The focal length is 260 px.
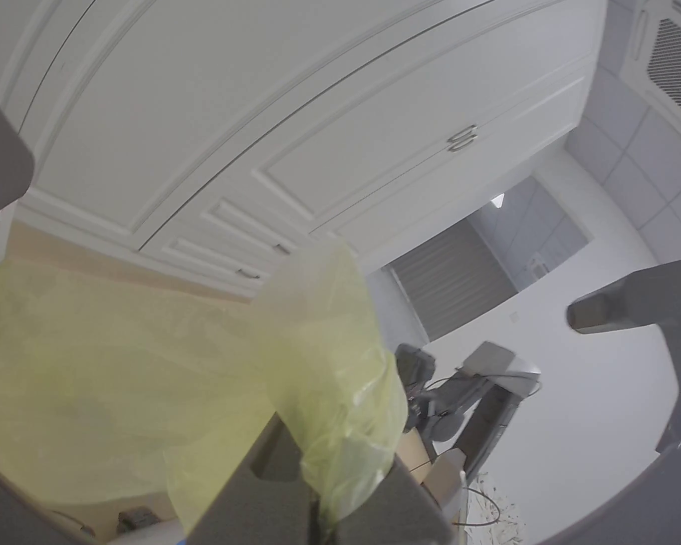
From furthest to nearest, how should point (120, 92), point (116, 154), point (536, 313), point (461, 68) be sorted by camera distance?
point (536, 313) > point (461, 68) > point (116, 154) > point (120, 92)

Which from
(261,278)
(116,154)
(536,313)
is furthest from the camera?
(536,313)

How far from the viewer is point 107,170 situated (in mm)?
382

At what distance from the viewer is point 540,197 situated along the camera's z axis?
10.549 feet

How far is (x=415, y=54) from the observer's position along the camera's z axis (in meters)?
0.428

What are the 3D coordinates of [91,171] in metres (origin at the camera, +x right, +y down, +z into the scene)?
(-0.510, -0.196, 0.363)

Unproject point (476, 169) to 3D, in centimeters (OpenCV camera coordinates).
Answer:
(54.1, -39.2, 90.4)

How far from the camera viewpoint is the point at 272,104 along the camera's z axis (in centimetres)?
42.9

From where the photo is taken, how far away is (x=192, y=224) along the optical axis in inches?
24.36

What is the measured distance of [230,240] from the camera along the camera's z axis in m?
0.735

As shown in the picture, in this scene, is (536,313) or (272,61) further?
(536,313)

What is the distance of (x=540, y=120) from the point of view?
0.761 metres

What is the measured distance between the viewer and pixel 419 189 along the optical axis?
883 mm

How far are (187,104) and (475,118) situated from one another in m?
0.769

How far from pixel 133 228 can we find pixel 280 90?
1.640 feet

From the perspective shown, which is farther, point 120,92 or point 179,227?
point 179,227

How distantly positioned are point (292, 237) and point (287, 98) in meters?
0.475

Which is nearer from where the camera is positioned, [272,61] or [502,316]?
[272,61]

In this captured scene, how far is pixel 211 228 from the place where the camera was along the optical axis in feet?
2.170

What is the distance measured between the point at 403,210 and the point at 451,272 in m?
5.484

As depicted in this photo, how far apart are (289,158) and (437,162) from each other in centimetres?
50.5

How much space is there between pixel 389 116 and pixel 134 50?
544 millimetres

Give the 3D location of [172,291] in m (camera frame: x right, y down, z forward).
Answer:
(-0.557, 0.073, 0.759)
